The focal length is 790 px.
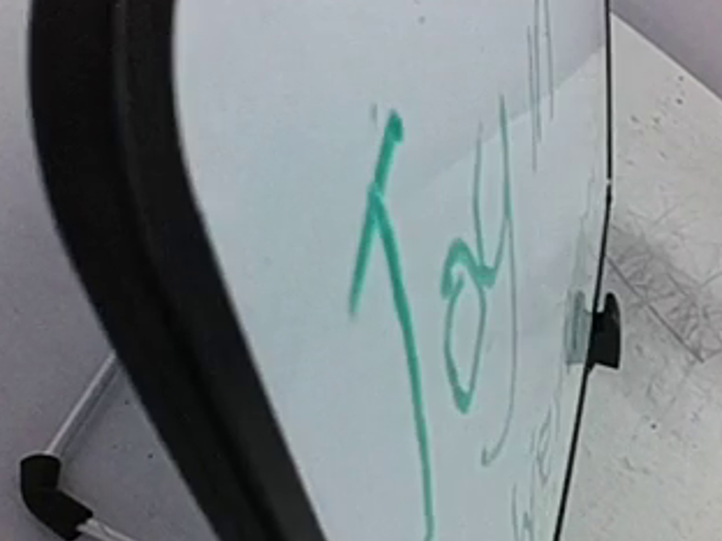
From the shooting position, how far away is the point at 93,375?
232mm

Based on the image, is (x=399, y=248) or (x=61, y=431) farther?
(x=61, y=431)

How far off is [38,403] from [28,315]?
32 mm

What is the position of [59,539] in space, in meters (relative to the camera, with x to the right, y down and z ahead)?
(-0.083, 0.071, 0.195)

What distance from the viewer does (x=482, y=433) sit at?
0.399 ft

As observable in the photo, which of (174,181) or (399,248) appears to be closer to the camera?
(174,181)

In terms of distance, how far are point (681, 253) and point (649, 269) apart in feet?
0.13

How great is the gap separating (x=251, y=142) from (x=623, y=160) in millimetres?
442

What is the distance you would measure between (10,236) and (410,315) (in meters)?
0.21

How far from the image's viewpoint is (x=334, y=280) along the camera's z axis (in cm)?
6.3

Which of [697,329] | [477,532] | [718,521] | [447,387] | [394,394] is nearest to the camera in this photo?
[394,394]

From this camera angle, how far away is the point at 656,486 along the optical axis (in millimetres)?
294

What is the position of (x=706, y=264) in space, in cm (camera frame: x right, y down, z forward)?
(19.8, -0.5, 42.3)

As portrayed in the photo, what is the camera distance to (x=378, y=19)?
0.230 feet

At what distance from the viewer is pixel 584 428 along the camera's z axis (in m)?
0.30

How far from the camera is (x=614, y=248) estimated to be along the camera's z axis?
391 millimetres

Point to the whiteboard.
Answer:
[389,54]

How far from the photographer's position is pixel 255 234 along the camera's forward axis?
5.0cm
